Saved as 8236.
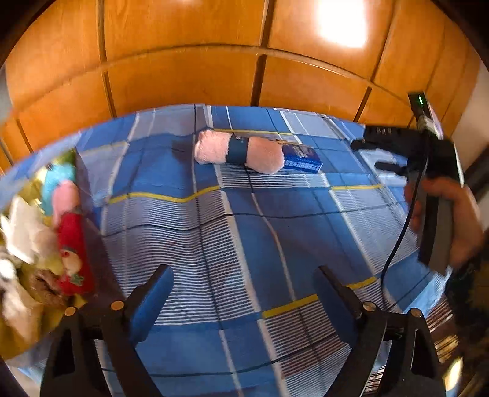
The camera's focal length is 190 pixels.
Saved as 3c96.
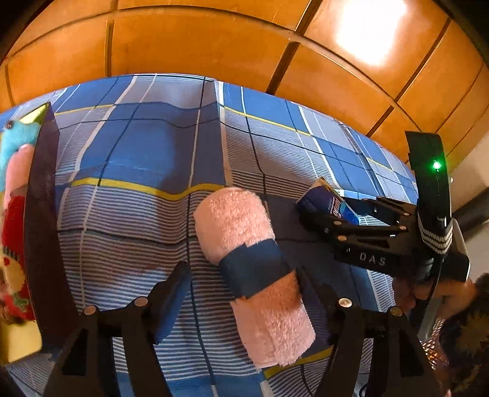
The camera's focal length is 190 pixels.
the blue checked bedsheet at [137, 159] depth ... 16.7 cm
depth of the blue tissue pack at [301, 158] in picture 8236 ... 27.5 cm
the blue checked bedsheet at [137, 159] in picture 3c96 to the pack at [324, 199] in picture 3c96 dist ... 19.7 cm
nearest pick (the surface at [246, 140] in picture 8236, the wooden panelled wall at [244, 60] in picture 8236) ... the surface at [246, 140] in picture 8236
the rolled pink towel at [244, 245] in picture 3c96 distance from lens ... 11.7 cm
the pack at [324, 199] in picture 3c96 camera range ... 18.6 cm
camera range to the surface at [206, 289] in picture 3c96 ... 12.2 cm
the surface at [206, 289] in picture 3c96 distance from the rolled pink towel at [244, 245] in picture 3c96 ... 4.5 cm
